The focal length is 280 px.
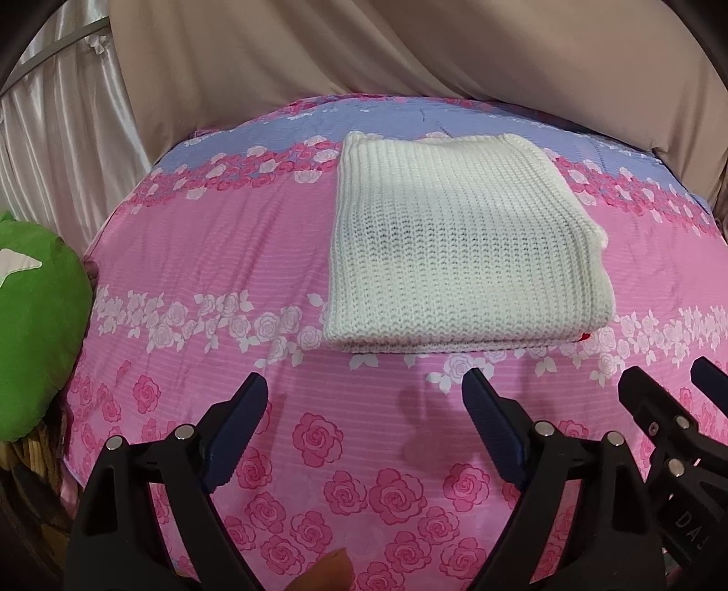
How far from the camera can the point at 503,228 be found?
0.582 ft

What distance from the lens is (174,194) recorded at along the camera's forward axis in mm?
372

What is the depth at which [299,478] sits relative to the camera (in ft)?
0.52

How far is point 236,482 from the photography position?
0.15 metres

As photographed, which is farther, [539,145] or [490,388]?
[539,145]

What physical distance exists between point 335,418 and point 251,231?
0.21 meters

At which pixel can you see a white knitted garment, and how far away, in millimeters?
(459, 254), 179 millimeters

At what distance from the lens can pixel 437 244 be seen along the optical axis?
0.18 metres

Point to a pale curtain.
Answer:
(55,149)

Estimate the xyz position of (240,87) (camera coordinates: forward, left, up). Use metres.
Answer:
(0.462, 0.282, 0.481)

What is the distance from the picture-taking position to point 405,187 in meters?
0.20

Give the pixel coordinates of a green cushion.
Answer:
[36, 327]

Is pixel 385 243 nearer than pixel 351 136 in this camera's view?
Yes

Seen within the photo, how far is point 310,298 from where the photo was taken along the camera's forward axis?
9.09 inches

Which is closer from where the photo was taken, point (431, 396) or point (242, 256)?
point (431, 396)

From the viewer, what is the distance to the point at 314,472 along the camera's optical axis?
16.1 cm

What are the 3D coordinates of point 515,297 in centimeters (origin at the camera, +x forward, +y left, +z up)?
(16.4, -10.0, 0.0)

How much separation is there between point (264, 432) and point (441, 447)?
0.408 ft

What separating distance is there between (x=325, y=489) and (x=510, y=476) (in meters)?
0.14

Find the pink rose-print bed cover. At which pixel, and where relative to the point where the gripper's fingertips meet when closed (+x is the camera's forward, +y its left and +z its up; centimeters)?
(218,254), offset (14.2, 15.7, 8.1)

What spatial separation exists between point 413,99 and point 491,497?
65.9cm
